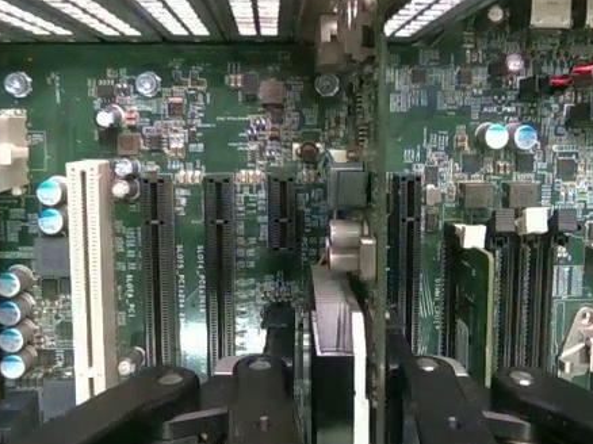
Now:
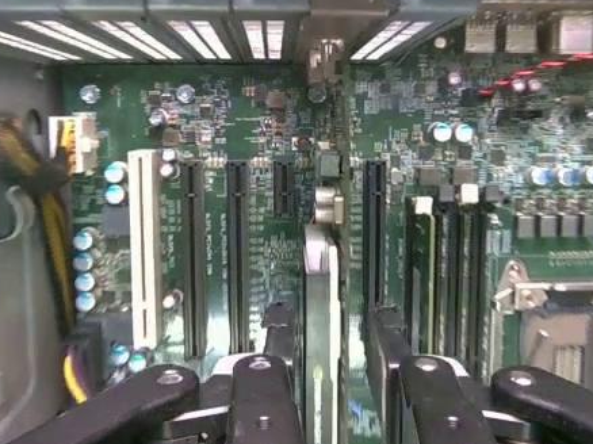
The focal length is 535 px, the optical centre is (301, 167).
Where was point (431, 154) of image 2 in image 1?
[478, 166]
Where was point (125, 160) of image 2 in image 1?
[64, 174]
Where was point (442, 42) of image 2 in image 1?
[498, 14]
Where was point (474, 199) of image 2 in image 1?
[543, 228]
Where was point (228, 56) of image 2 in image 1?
[204, 31]
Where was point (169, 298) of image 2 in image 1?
[126, 362]
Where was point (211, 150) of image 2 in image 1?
[184, 161]
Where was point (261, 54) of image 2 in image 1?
[251, 29]
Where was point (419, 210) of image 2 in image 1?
[467, 243]
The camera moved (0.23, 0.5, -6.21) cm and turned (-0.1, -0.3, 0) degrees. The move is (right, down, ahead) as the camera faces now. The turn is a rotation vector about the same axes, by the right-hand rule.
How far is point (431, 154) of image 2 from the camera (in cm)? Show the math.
Match in image 1: (478, 166)
Lens distortion: small
Corrected for the turn = (478, 166) rotated by (0.1, 0.3, 0) degrees = (481, 165)
Disparity in x = 481 - 431 = 50 px
Pixels from centre = 481 - 301 = 180 px
Depth = (focal length · move right - pixels from centre · move ahead) / disparity = (535 · 0.23 - 180 · (-6.21)) / 50 = (123.05 - (-1117.8)) / 50 = 1240.85 / 50 = 24.8 cm
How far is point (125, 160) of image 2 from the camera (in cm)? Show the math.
Match in image 1: (64, 174)
Lens distortion: small
Corrected for the turn = (64, 174) rotated by (0.1, 0.3, 0) degrees = (67, 173)
Disparity in x = 67 - 125 = -58 px
Pixels from centre = 67 - 301 = -234 px
Depth = (focal length · move right - pixels from centre · move ahead) / disparity = (535 · 0.23 - (-234) · (-6.21)) / (-58) = (123.05 - 1453.14) / (-58) = -1330.09 / (-58) = 22.9 cm
